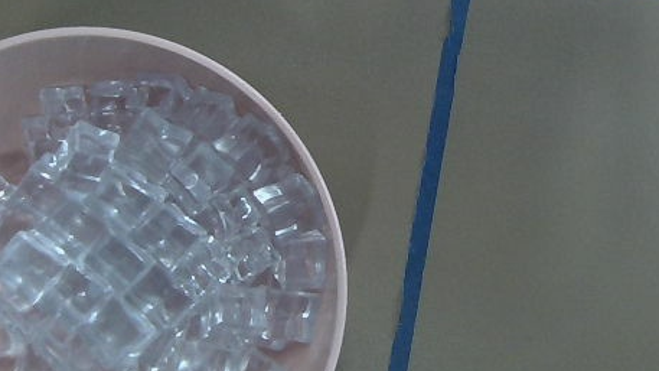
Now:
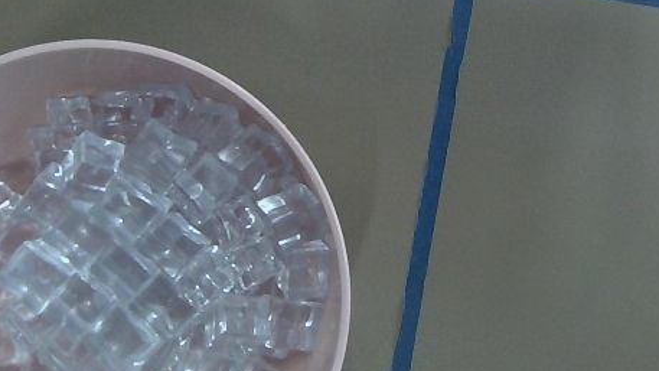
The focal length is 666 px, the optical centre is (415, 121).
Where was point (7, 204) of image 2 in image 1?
[2, 194]
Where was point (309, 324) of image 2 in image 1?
[306, 315]
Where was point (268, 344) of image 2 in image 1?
[265, 335]
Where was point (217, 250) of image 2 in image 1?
[212, 240]
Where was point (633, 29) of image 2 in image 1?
[633, 18]
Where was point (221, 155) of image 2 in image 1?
[216, 144]
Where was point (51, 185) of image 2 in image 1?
[45, 175]
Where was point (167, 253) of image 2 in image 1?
[163, 243]
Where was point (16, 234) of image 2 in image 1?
[10, 225]
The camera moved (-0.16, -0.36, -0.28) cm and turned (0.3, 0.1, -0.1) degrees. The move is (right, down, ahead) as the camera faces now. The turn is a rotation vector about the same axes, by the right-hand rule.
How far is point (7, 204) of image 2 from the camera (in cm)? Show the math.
Match in image 1: (2, 194)
Lens distortion: small
Corrected for the turn = (2, 194) rotated by (-0.3, -0.1, 0.1) degrees = (0, 197)
Shift in x = 0 - 7 = -7 px, too small to triangulate
Depth by eye ~ 30.7 cm
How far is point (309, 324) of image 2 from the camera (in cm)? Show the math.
Match in image 1: (306, 315)
Lens distortion: small
Corrected for the turn = (306, 315) rotated by (-0.3, -0.1, 0.1) degrees = (304, 319)
Shift in x = 304 - 309 = -5 px, too small to triangulate
Depth by eye ~ 30.5 cm
